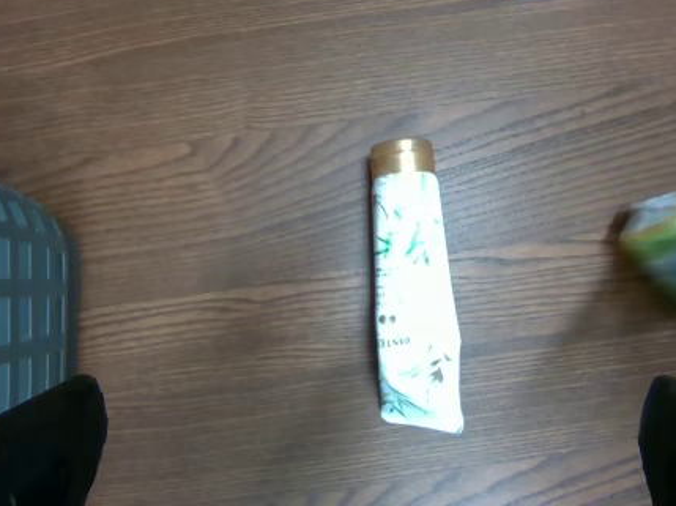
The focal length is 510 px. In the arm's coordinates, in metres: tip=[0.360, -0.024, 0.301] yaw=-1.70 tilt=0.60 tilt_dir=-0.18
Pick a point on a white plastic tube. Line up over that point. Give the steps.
White plastic tube: pixel (415, 303)
Going straight down, the gripper lands at: (348, 324)
Offset right in the image ≈ 0.046 m
Offset up in the image ≈ 0.017 m
Image right, in the arm's axes = (cos(yaw), sin(yaw)) = (cos(-1.70), sin(-1.70)) = (-0.129, -0.992)
Image up, in the arm's axes = (-sin(yaw), cos(yaw)) = (0.992, -0.129)
Move = offset right · image right + offset up · image up = 0.046 · (-0.129, -0.992) + 0.017 · (0.992, -0.129) = (0.011, -0.048) m
New position = tip + move = (0.360, -0.024) + (0.011, -0.048) = (0.371, -0.072) m
Distance to move = √(0.011² + (-0.048)²) = 0.049 m
Lined up to begin with (within 0.02 m)? 0.049 ≥ 0.02, so no
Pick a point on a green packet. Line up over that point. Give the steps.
Green packet: pixel (673, 237)
Going straight down, the gripper lands at: (348, 324)
Offset right in the image ≈ 0.225 m
Offset up in the image ≈ 0.062 m
Image right, in the arm's axes = (cos(yaw), sin(yaw)) = (cos(-1.70), sin(-1.70)) = (-0.129, -0.992)
Image up, in the arm's axes = (-sin(yaw), cos(yaw)) = (0.992, -0.129)
Move = offset right · image right + offset up · image up = 0.225 · (-0.129, -0.992) + 0.062 · (0.992, -0.129) = (0.032, -0.231) m
New position = tip + move = (0.360, -0.024) + (0.032, -0.231) = (0.392, -0.255) m
Distance to move = √(0.032² + (-0.231)²) = 0.233 m
Lined up to begin with (within 0.02 m)? 0.233 ≥ 0.02, so no
